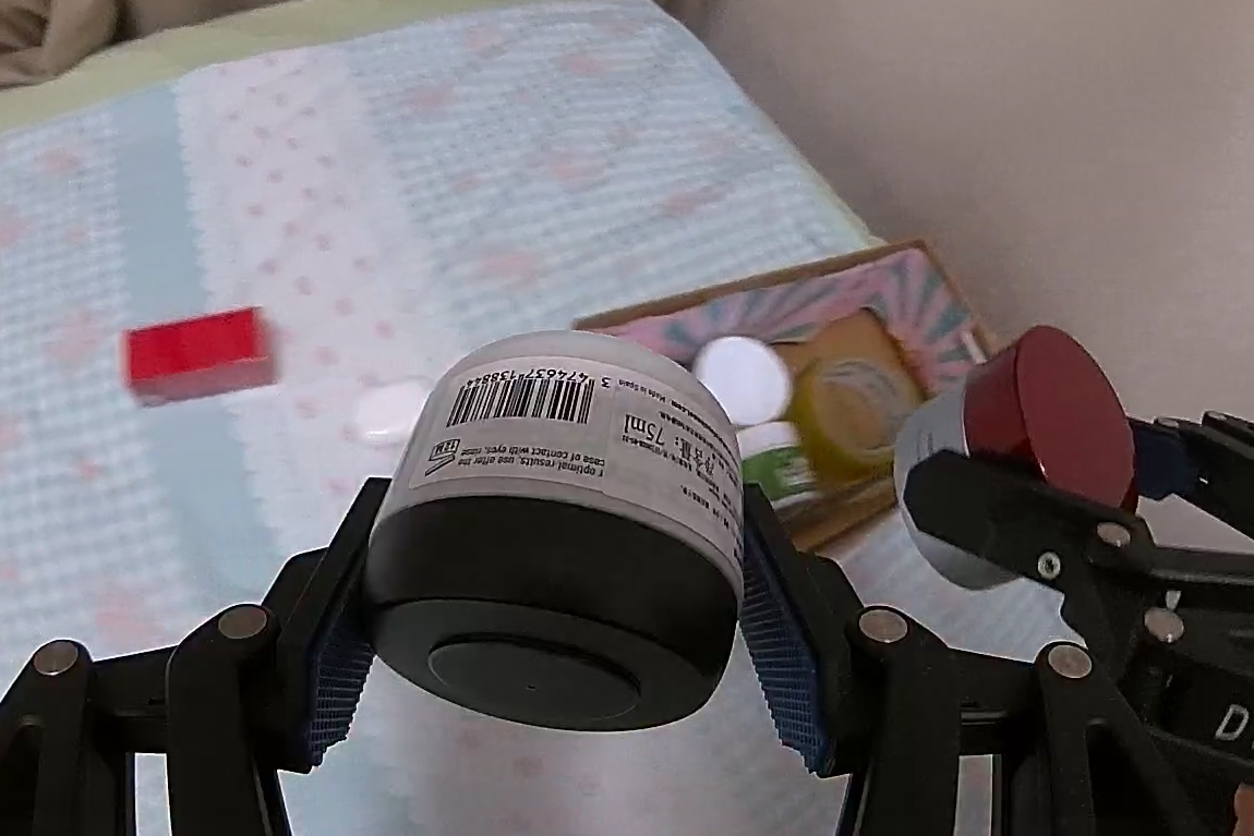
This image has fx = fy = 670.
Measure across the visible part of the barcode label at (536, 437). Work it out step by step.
True size ≈ 4.5 cm
Edge pixels: (427, 410), (740, 488)
Apparent size = √((740 − 427)² + (488 − 410)²) = 323 px
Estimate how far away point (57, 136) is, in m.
0.49
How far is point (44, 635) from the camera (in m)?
0.30
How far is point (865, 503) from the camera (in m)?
0.38
